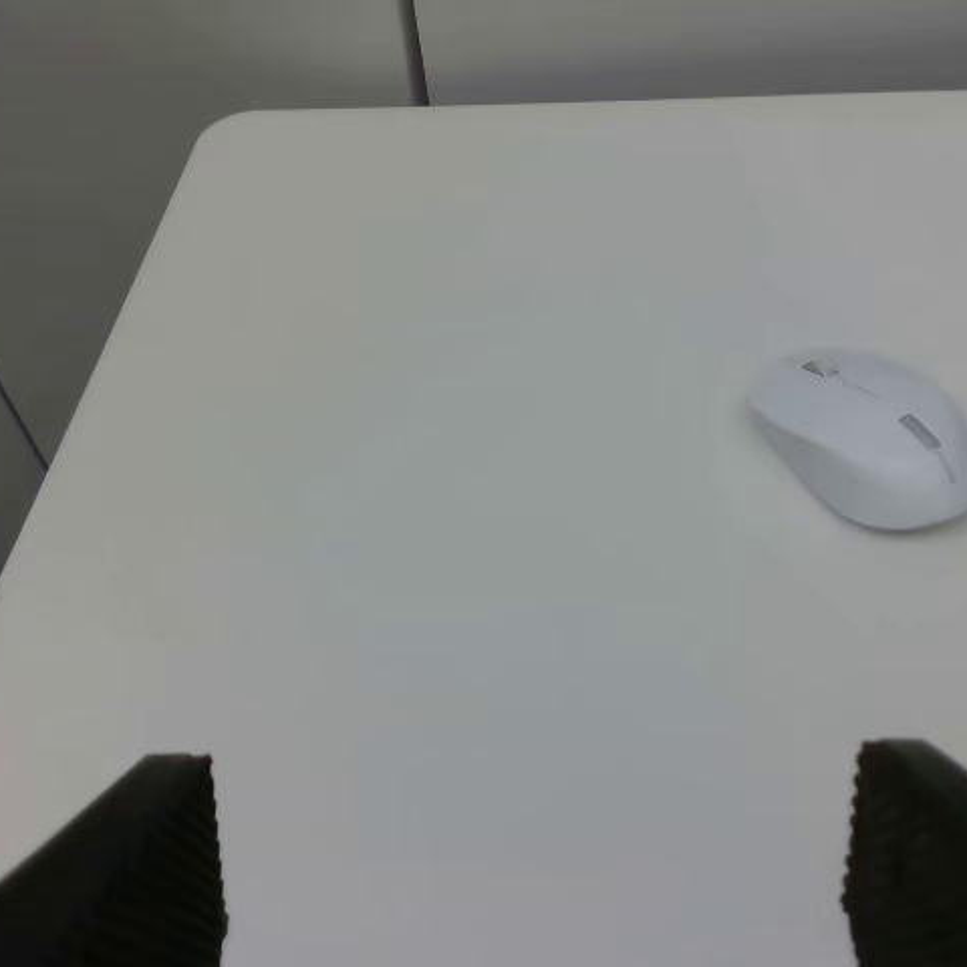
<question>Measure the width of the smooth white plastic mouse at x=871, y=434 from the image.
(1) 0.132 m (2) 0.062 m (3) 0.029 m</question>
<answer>(2) 0.062 m</answer>
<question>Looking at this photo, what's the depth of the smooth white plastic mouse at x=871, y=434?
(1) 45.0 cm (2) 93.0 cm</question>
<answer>(1) 45.0 cm</answer>
